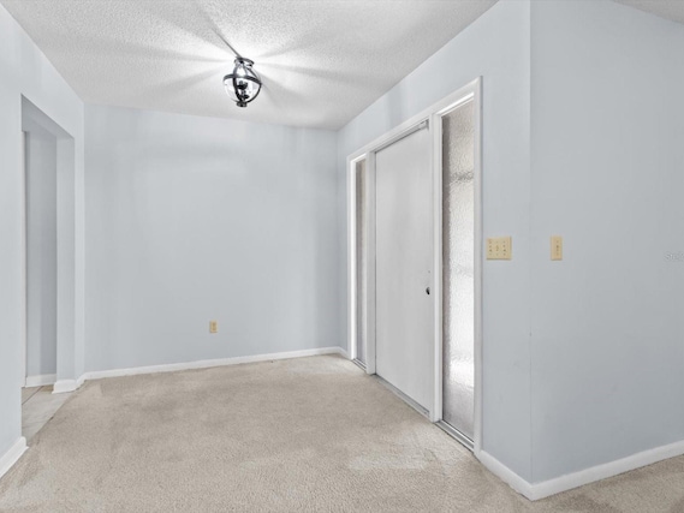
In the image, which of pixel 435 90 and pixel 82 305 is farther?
pixel 82 305

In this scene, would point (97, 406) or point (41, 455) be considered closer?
point (41, 455)

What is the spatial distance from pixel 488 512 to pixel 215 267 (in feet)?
9.52

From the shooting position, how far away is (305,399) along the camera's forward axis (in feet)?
9.47

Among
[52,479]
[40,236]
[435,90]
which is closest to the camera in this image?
[52,479]

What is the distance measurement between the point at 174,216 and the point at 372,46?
7.50 ft

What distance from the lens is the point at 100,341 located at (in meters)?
3.28

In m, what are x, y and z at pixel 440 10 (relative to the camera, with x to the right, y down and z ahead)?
(0.52, -1.31, 2.04)

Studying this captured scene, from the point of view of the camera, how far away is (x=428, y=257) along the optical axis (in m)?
2.65

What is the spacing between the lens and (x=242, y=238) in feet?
12.3

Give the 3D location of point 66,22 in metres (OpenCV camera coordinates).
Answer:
(-1.55, -1.32, 2.08)

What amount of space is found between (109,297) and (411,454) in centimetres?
282

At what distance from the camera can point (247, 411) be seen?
2.66 metres

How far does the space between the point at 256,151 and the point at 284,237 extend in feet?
2.97

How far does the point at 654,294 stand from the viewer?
211 cm

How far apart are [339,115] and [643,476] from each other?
132 inches

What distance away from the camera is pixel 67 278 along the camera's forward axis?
301 cm

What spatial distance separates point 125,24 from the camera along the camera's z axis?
2.10m

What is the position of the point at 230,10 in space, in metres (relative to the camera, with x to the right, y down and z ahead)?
(-0.60, -1.31, 2.00)

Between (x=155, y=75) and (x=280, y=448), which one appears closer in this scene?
(x=280, y=448)

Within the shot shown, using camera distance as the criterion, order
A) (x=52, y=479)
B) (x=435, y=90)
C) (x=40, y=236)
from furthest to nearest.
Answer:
1. (x=40, y=236)
2. (x=435, y=90)
3. (x=52, y=479)

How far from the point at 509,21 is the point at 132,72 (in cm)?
245

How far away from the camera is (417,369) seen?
280cm
